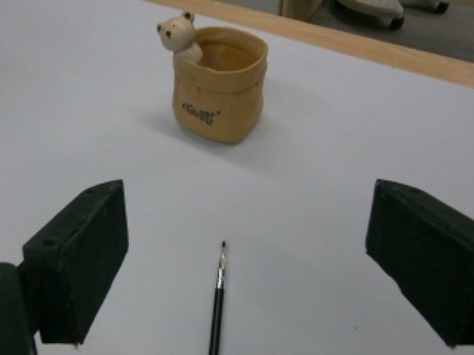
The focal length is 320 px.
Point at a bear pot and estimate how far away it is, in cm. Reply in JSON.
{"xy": [219, 83], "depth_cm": 24.6}
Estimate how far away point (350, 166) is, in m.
0.276
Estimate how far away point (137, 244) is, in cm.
23.4
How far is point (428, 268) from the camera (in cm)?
7.5
